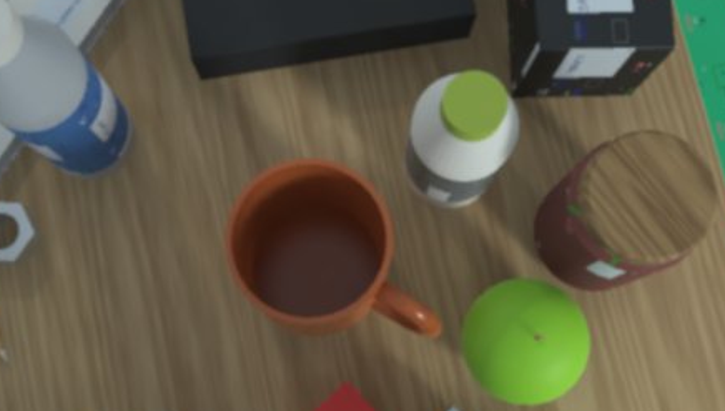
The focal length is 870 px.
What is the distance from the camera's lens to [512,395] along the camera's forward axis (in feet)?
1.433

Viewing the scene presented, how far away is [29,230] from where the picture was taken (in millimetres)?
479

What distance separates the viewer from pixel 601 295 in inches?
19.40

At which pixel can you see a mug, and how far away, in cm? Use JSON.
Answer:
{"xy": [318, 250], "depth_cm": 49.2}

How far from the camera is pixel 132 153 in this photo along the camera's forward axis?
50.5cm

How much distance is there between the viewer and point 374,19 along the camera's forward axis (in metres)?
0.488

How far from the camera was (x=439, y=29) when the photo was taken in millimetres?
501

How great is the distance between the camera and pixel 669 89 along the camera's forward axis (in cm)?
51.8

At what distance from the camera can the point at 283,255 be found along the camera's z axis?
19.32 inches

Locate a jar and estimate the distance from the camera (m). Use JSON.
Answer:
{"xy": [626, 212], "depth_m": 0.395}
